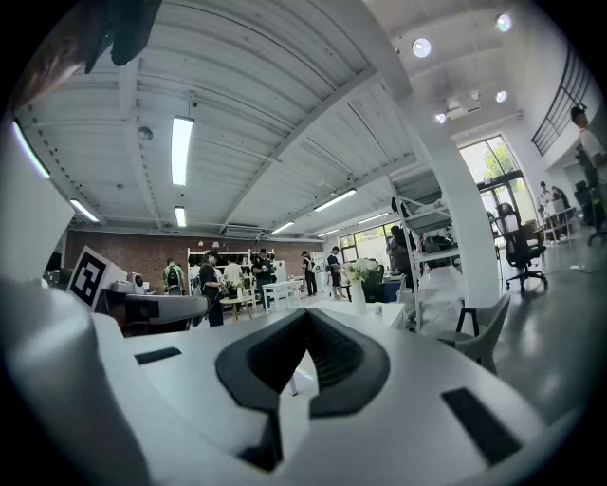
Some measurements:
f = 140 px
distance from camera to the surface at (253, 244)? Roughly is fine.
around 482 centimetres

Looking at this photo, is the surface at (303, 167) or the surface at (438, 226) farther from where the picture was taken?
the surface at (303, 167)

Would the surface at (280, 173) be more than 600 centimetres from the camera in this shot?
no

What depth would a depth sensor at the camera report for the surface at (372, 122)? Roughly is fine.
around 161 centimetres

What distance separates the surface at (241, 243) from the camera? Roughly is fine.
around 463 centimetres

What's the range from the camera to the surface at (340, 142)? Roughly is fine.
around 200 centimetres

